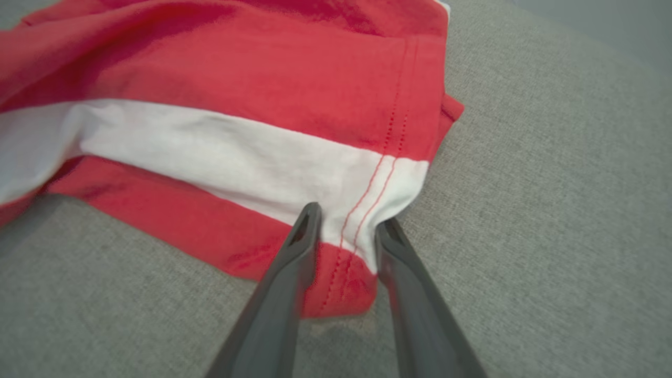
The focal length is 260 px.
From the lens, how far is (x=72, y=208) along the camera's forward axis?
0.397 ft

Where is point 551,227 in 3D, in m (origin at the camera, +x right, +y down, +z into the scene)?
(0.102, 0.018, 0.120)

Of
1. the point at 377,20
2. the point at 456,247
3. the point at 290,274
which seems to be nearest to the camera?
the point at 290,274

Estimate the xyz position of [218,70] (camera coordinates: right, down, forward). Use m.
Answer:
(-0.048, -0.049, 0.106)

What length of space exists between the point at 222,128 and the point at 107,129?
0.182 feet

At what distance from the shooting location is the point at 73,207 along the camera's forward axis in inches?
4.77

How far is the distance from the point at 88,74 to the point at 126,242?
76 millimetres

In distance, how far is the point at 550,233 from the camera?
118mm

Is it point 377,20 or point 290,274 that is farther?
point 377,20

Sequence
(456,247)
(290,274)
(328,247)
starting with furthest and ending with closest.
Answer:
(456,247)
(328,247)
(290,274)

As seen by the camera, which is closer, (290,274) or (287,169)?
(290,274)

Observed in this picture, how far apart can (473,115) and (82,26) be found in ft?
0.622

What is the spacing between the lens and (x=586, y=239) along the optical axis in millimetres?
118

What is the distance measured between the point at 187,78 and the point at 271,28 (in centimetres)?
5.3

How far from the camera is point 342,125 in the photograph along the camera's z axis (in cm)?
9.8

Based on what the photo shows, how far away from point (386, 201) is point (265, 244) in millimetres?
50

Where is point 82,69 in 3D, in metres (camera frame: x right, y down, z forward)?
(-0.109, -0.052, 0.107)

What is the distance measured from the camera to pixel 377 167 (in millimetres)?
94

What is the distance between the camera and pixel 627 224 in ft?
0.401

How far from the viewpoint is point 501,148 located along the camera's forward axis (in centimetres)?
13.8

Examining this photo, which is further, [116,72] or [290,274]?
[116,72]

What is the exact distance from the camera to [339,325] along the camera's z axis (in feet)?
0.330

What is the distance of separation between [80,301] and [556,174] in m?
0.233
